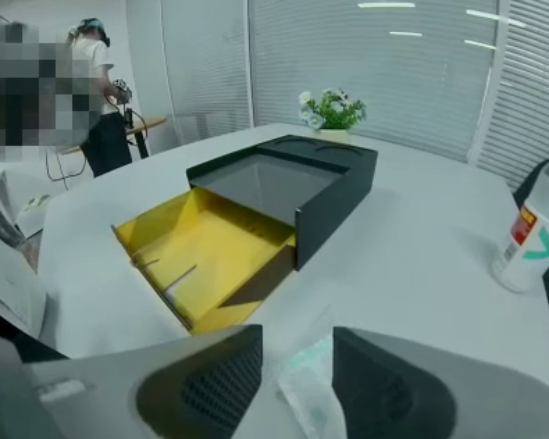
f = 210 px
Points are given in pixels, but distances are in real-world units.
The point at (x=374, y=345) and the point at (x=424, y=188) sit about 17 inches from each other.
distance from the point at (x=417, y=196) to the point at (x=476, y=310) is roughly 10 inches
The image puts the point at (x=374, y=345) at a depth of 3 inches.
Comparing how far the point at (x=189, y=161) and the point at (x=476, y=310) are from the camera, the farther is the point at (x=189, y=161).
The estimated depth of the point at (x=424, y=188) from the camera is 15 inches.
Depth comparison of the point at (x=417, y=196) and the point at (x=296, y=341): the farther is the point at (x=417, y=196).
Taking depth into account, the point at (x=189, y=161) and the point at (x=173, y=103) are 66 inches apart.
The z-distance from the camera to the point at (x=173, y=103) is 69 inches.
